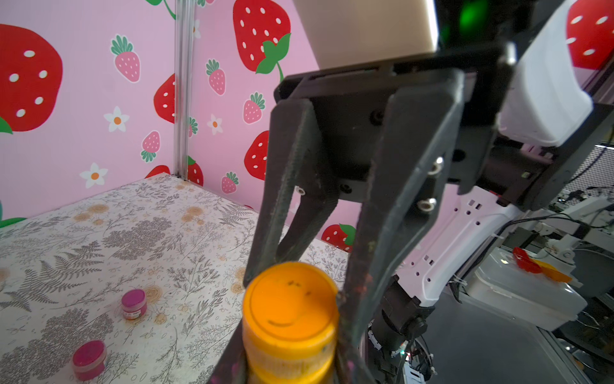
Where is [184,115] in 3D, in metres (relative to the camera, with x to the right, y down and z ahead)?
(-0.384, -0.260, 0.715)

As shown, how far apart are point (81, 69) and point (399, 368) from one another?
2.804 feet

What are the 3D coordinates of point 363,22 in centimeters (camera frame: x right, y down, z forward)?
(2.4, -6.3, 8.2)

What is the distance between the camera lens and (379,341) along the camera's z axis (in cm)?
42.1

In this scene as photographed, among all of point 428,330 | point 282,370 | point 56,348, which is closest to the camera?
point 282,370

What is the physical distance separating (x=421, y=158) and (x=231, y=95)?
698 mm

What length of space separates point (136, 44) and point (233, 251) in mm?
541

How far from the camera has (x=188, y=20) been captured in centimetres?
60.4

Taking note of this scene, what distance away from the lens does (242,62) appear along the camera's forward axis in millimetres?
609

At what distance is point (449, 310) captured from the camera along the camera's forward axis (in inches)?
22.66

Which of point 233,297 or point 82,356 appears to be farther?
point 233,297

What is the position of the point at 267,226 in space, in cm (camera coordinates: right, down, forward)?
(-1.3, 1.0, 8.5)

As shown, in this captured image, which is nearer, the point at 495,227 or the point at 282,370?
the point at 282,370

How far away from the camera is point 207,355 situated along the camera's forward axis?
1.120 ft

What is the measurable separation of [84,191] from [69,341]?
0.38 meters

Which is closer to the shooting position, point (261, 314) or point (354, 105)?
point (261, 314)

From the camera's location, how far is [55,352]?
0.30 meters

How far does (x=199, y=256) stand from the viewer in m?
0.50

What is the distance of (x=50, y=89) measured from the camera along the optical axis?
0.42 meters

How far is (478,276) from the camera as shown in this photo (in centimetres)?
62.0

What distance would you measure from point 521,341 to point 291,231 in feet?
2.60

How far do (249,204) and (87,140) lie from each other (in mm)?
449

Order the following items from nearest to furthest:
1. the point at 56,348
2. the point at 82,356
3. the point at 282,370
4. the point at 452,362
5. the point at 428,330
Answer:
the point at 282,370, the point at 82,356, the point at 56,348, the point at 452,362, the point at 428,330
